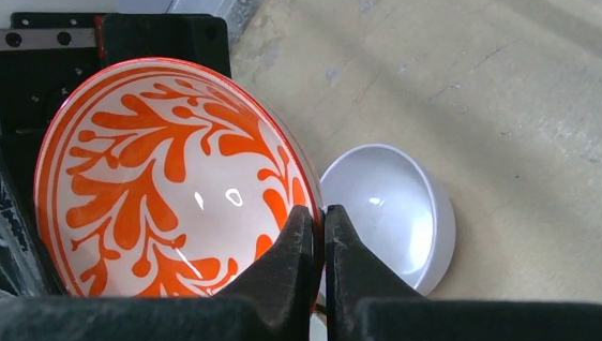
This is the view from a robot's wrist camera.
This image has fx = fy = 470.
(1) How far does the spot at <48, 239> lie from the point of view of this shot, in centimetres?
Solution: I'd estimate 17.2cm.
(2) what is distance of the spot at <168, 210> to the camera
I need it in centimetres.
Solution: It's about 18.3cm away.
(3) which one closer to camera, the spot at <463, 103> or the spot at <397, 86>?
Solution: I'd say the spot at <463, 103>.
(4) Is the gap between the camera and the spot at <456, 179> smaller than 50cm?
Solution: yep
